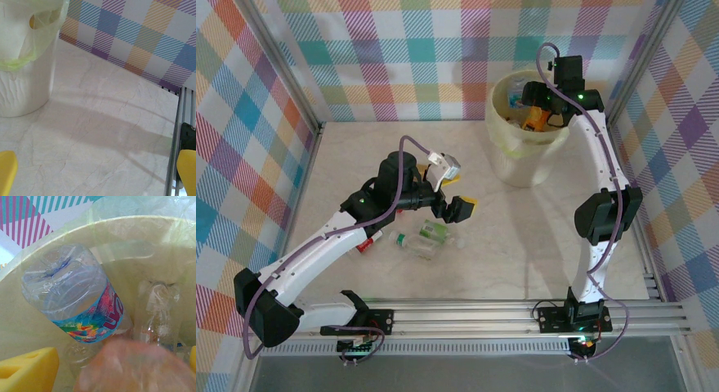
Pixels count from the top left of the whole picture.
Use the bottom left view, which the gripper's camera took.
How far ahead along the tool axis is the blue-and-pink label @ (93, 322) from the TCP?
5.1 centimeters
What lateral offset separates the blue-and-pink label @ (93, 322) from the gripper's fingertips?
Left by 2.6 centimeters
